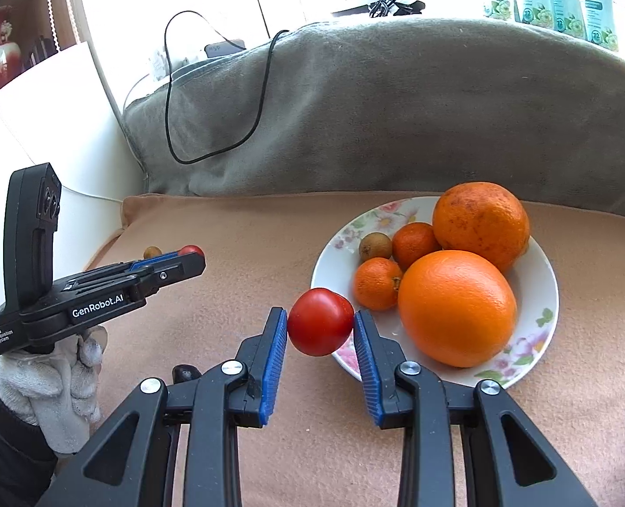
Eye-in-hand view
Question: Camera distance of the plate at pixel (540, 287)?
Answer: About 137 mm.

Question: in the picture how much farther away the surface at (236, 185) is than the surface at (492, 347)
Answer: By about 219 mm.

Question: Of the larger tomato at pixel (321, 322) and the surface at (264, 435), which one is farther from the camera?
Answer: That's the surface at (264, 435).

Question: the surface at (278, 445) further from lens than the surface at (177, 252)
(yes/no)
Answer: No.

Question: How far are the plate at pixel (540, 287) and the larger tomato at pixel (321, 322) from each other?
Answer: 155 mm or so.

